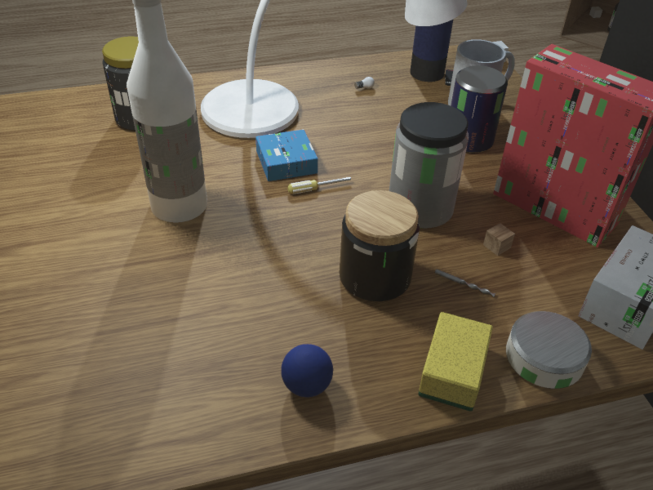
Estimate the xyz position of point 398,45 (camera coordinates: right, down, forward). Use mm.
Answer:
(267, -738, 2533)

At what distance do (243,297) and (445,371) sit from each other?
257 mm

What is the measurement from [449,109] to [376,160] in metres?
0.18

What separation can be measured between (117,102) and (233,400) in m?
0.53

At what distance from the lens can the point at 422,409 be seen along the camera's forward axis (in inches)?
27.82

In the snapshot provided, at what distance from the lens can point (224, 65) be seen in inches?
94.12

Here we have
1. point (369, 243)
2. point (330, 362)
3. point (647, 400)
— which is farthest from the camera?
point (647, 400)

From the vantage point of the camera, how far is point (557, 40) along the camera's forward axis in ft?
8.52

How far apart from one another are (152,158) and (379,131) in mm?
382

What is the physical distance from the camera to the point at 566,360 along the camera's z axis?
0.71 meters

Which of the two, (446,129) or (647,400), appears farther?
(647,400)

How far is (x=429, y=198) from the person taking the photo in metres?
0.86

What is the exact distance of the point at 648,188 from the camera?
52.32 inches

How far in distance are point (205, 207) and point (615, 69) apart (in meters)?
0.54

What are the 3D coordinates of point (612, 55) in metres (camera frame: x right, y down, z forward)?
(0.572, -0.378, 1.368)

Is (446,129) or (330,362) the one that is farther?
(446,129)

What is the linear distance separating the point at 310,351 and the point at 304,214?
275 millimetres

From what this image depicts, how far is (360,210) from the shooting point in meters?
0.77

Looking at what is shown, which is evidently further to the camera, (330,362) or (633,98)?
(633,98)

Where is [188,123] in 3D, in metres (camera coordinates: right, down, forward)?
(-0.165, -0.144, 0.815)

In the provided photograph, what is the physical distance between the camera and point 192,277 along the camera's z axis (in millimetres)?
832

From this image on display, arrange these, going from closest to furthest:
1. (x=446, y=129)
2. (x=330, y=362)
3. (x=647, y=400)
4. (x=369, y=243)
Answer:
(x=330, y=362) → (x=369, y=243) → (x=446, y=129) → (x=647, y=400)

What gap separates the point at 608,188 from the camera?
83.4 cm
